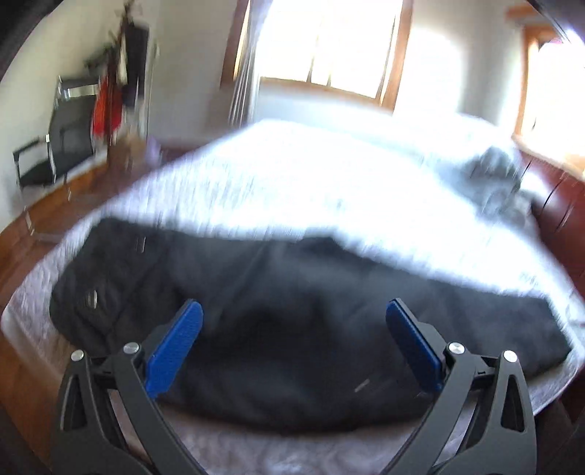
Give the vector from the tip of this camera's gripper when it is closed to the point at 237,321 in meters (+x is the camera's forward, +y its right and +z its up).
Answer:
(0.055, -0.050, -0.037)

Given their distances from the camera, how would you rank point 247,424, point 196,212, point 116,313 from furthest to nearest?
point 196,212 → point 116,313 → point 247,424

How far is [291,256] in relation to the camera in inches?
11.52

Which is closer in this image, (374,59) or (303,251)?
(303,251)

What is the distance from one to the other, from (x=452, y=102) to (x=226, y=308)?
259.0 cm

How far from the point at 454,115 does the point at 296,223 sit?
7.827 feet

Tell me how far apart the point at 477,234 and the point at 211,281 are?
791 millimetres

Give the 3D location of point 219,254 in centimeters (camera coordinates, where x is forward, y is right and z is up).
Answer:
(26.0, -8.9, -1.7)

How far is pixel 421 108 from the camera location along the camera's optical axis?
164.2 cm

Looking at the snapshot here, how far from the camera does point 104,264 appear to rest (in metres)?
0.185

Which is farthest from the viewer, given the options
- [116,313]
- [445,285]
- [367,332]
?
[445,285]

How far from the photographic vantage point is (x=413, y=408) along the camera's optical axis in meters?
0.136

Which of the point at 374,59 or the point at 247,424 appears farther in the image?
the point at 374,59

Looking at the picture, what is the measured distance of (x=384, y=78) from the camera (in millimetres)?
1577

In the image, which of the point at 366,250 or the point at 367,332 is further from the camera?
the point at 366,250

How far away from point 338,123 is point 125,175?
2.062 meters

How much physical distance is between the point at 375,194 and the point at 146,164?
2.260 metres

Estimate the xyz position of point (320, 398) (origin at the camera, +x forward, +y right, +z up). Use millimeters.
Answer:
(143, 21, -123)

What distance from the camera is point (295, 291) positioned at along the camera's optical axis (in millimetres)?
237

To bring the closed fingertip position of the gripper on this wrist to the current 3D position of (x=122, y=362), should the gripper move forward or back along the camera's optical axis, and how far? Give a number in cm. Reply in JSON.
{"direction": "back", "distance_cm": 8.1}

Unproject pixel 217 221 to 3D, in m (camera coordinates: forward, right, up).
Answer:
(0.352, -0.125, 0.030)

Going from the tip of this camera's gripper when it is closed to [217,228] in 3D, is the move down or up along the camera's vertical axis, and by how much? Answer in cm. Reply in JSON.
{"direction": "up", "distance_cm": 5.3}

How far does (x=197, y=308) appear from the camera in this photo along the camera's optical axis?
102mm

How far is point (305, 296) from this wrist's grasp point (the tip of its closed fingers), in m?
0.107

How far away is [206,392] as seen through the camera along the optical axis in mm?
132

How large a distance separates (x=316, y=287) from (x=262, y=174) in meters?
0.446

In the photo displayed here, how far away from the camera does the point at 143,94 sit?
1163 millimetres
